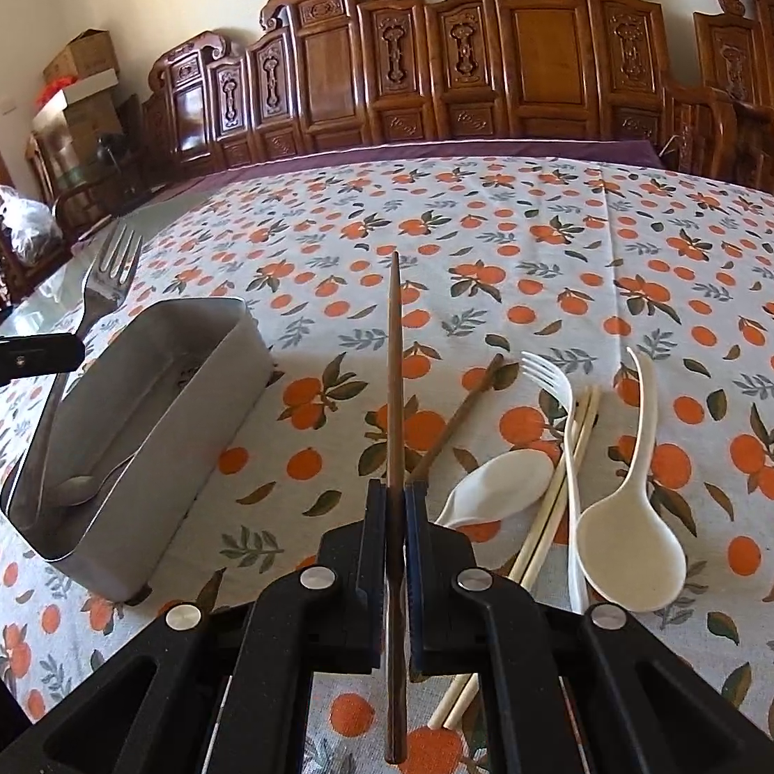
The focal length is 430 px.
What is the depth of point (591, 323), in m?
0.273
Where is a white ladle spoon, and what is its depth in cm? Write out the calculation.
Position in the image: (503, 486)
Opposite edges: (478, 468), (509, 515)
Apparent span = √((509 - 478)² + (515 - 468)²) = 56 px
True span ≈ 2.6 cm
Depth = focal length · true span / apparent span = 430 · 2.6 / 56 = 20.0 cm
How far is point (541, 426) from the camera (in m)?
0.223
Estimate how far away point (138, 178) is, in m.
1.561
